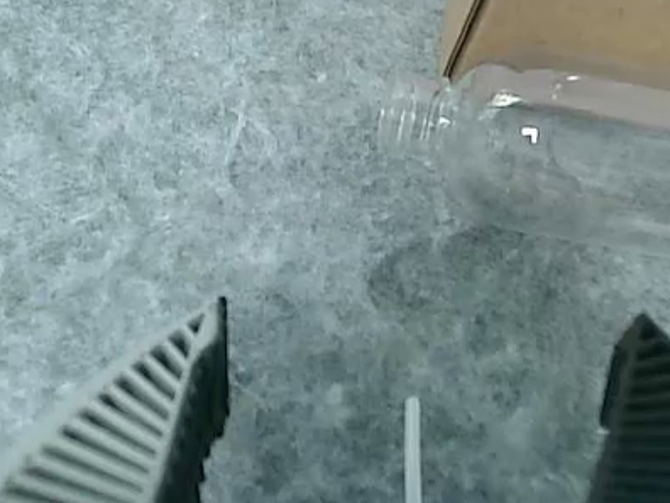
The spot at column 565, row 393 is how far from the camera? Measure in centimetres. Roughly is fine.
Depth: 18 cm.
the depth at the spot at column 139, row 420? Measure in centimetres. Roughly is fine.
Around 10 cm.
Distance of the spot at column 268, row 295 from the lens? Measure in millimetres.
About 195 mm.
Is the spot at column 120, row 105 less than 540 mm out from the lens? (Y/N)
Y
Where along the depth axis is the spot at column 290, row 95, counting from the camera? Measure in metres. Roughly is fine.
Roughly 0.22 m from the viewpoint.
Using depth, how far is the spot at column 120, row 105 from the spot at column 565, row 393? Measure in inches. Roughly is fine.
Somewhere around 6 in.
